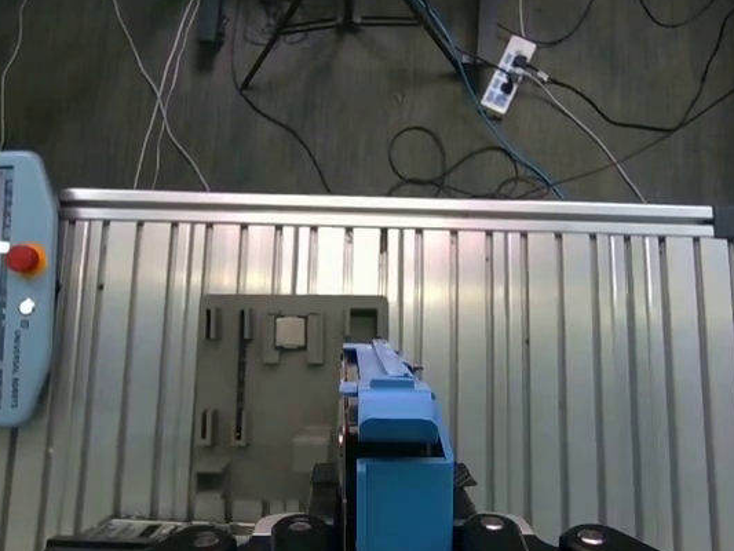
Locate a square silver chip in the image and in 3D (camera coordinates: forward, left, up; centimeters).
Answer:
(292,338), at (58.5, 8.0, -6.7)

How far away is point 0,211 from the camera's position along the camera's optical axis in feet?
1.896

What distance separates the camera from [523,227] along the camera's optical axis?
0.630m

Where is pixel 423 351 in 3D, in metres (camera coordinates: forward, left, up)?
(0.606, -0.062, -0.084)

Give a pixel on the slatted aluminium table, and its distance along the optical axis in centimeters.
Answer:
[574,356], 61.0 centimeters

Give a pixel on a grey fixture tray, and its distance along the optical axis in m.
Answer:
[232, 397], 0.580 m

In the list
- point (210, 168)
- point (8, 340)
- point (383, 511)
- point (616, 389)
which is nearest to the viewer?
point (383, 511)

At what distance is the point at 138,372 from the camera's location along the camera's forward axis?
1.941 feet

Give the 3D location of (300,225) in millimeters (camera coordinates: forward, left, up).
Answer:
(623, 76, 57)

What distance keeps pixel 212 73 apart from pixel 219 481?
4.240 feet

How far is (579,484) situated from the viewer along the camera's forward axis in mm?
589

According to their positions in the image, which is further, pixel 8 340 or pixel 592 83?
pixel 592 83

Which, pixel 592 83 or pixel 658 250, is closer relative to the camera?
pixel 658 250

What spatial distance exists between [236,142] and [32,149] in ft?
1.898

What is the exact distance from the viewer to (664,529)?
0.585m

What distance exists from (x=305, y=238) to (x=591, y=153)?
1.185 meters

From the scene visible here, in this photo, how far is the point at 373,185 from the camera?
150.0cm

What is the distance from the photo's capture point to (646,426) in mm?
601

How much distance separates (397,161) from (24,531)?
47.29 inches

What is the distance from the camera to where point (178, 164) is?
149.5 centimetres
